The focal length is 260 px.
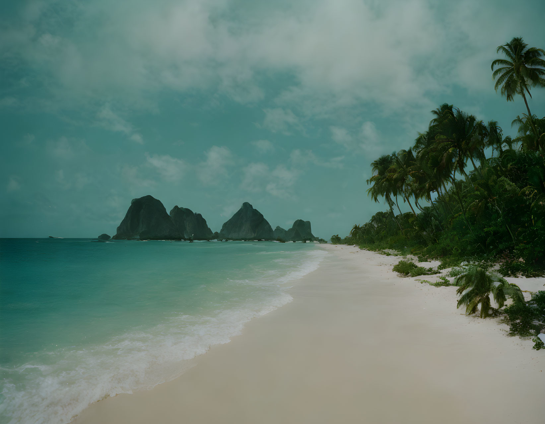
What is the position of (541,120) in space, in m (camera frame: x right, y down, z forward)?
(15.39, -5.23, 15.12)

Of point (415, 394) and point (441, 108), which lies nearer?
point (415, 394)

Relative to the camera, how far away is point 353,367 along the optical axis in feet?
12.8

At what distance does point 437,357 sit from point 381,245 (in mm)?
34555

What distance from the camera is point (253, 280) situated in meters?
13.2

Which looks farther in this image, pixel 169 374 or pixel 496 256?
pixel 496 256

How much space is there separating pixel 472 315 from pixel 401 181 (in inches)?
1062

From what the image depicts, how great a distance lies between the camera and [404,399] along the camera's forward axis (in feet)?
10.1

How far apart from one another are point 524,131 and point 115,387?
85.9 ft

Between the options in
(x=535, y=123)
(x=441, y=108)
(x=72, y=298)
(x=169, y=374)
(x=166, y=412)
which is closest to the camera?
(x=166, y=412)

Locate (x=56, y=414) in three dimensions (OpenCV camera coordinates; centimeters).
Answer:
(-265, 249, 324)

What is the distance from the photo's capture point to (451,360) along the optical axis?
3.90m

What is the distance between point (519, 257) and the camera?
408 inches

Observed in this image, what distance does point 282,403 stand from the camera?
318 cm

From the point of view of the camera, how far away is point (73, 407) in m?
3.34

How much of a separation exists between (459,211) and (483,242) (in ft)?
19.4

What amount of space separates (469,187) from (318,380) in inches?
694

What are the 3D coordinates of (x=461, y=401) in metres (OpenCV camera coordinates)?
(2.14, 2.15, 2.99)

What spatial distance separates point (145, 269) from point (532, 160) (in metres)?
23.0

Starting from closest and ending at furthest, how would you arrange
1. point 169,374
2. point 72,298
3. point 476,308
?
point 169,374, point 476,308, point 72,298

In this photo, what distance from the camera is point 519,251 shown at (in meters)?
9.91

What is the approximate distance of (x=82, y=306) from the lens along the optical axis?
8.78 meters

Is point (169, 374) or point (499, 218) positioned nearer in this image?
point (169, 374)
